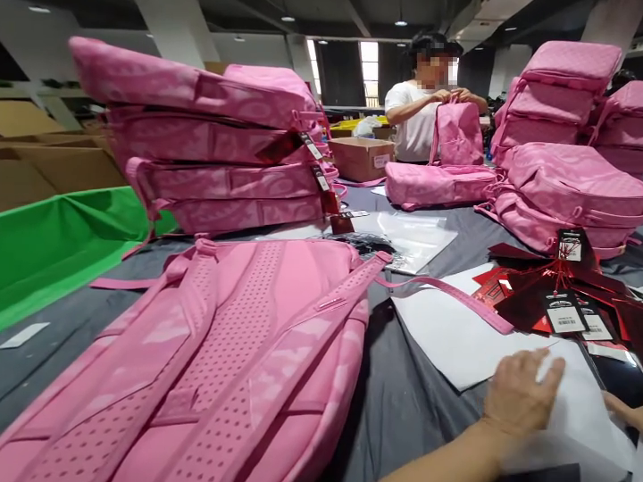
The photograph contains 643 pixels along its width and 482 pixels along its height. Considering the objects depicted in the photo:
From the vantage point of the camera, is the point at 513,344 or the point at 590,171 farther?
the point at 590,171

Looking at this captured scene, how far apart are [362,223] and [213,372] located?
2.199ft

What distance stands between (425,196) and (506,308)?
64.1cm

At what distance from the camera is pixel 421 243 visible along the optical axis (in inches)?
29.86

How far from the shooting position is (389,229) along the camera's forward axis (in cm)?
87.6

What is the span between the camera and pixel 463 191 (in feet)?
3.084

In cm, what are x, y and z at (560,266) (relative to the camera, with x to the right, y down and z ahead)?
(49.7, 7.7, 47.6)

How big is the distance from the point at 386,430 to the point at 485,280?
39.5 centimetres

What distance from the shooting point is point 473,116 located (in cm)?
119.0

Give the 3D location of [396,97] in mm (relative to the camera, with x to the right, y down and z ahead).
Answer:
(365, -967, 1354)

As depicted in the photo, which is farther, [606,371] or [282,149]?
[282,149]

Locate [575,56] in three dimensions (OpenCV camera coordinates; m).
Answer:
(0.820, -0.839, 0.696)

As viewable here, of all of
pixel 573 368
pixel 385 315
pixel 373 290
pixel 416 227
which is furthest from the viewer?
pixel 416 227

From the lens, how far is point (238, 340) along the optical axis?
43.3 centimetres

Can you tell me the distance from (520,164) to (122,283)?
1133 mm

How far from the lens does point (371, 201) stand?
3.686 feet

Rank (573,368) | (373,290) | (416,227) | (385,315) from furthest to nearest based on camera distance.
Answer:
1. (416,227)
2. (373,290)
3. (385,315)
4. (573,368)

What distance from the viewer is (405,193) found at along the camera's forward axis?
3.177 feet

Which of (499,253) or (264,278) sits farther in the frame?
(499,253)

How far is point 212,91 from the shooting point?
79.2 centimetres

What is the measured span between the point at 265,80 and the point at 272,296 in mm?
1340

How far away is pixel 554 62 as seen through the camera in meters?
0.743

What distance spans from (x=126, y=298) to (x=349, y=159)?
1008 mm
